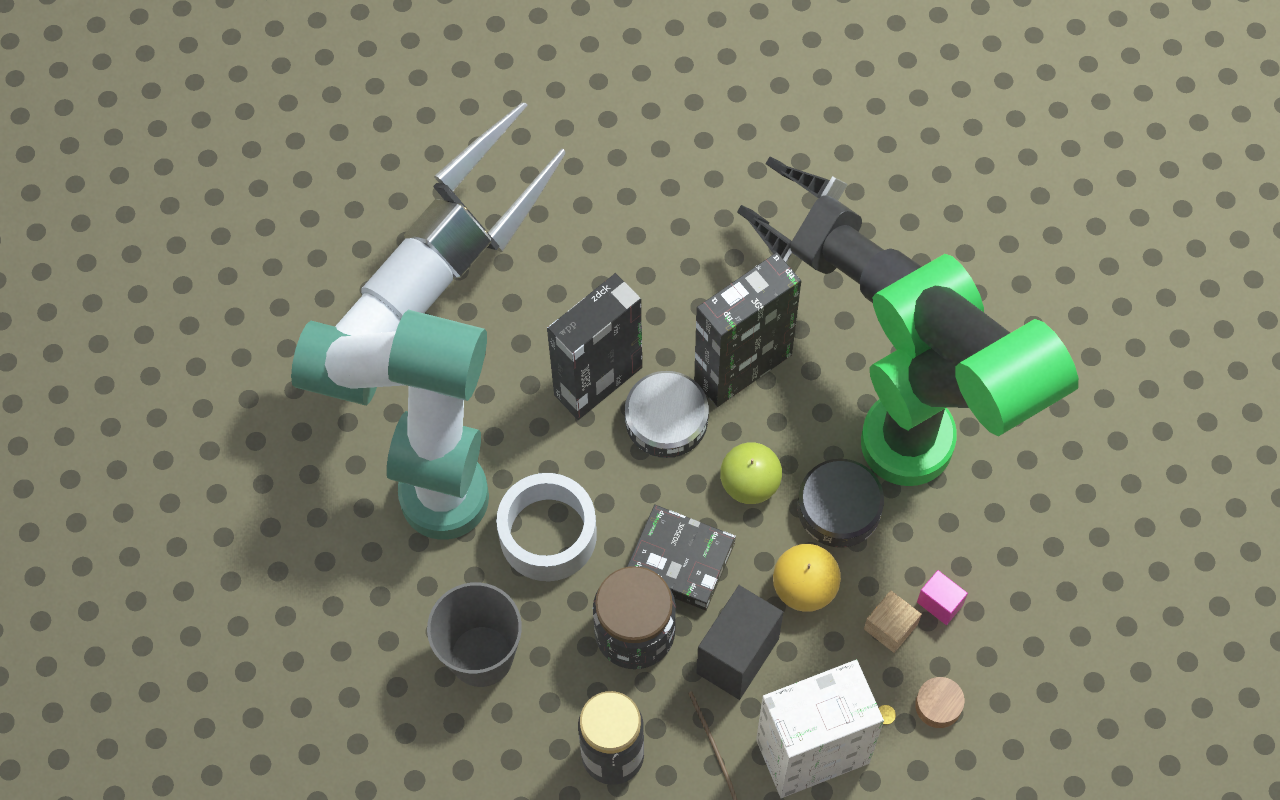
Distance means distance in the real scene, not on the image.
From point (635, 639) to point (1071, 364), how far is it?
0.510 metres

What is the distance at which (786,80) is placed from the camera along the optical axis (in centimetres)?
261.0

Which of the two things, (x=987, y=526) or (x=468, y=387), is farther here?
(x=987, y=526)

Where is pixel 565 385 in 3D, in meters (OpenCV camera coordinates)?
(-0.075, -0.015, 2.405)

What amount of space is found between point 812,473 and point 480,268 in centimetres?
42.1

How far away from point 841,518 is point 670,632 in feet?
0.700

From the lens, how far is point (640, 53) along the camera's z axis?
2.624 m

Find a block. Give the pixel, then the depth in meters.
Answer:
(942, 597), 2.344 meters

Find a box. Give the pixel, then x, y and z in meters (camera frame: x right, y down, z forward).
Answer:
(739, 642), at (0.094, 0.230, 2.273)

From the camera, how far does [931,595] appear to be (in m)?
2.344

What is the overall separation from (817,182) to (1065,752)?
610 millimetres

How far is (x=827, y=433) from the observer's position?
8.051ft

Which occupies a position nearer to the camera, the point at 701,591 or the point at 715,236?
the point at 701,591

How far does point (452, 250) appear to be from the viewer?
2393mm

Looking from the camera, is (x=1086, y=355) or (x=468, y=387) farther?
(x=1086, y=355)

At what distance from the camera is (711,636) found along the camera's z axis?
89.58 inches

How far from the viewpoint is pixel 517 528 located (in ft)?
7.933

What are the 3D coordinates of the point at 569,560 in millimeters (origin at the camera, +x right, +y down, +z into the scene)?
(-69, 157, 2355)

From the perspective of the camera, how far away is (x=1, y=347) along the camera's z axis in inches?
98.34
